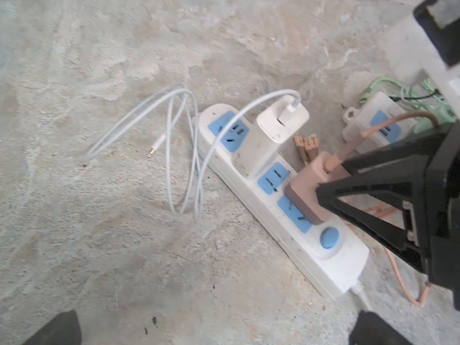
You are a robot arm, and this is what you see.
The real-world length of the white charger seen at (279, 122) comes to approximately 7.7 cm.
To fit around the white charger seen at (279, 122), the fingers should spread 2.4 cm.
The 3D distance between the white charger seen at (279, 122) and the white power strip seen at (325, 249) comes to 11.1 cm.
